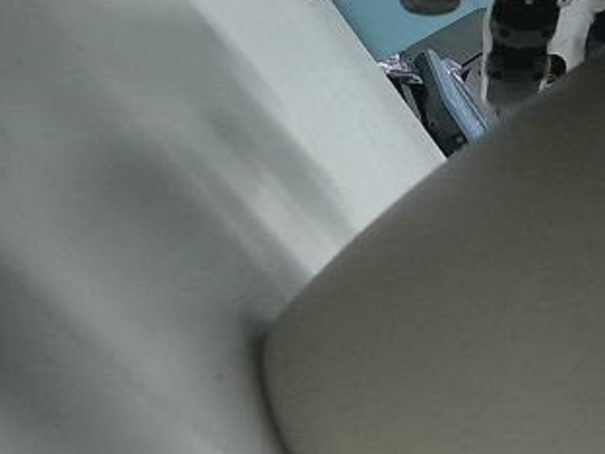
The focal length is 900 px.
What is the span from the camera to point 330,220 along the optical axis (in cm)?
27.6

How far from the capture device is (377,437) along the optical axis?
15.1 centimetres

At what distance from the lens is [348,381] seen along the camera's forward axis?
0.153 metres

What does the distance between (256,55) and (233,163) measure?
88 mm

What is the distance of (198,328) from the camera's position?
16.8 centimetres

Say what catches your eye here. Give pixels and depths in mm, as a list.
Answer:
- cup wall [584, 288]: 122 mm

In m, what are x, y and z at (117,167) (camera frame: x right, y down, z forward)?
(-0.035, -0.011, 0.176)

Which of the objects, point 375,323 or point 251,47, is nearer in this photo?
point 375,323

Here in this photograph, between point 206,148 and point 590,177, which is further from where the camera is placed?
point 206,148

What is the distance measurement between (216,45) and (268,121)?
27 millimetres

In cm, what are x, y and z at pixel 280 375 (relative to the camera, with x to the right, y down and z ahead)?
(-0.4, 2.7, 16.6)

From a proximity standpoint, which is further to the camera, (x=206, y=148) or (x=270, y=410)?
(x=206, y=148)

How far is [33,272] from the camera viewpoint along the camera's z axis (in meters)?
0.136

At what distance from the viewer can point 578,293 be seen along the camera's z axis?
4.83 inches

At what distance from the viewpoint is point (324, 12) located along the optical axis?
1.579ft

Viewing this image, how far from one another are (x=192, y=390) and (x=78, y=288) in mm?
27

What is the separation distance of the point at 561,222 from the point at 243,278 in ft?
0.292

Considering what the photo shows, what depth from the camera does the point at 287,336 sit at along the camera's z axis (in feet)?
0.552
